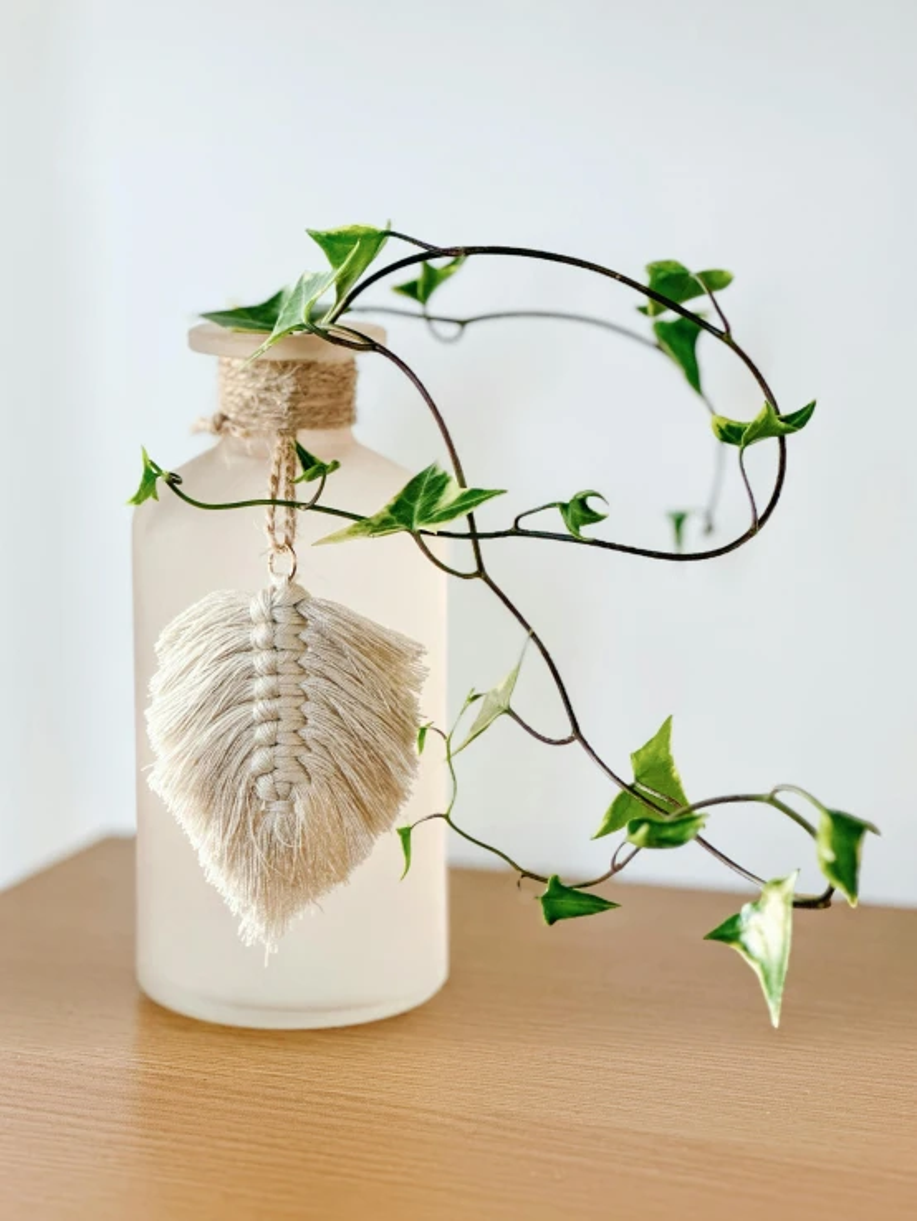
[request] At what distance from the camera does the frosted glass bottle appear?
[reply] I'd say 49.5 cm.
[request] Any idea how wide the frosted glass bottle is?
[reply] It measures about 6.9 cm.
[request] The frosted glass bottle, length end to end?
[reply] close to 15.6 cm
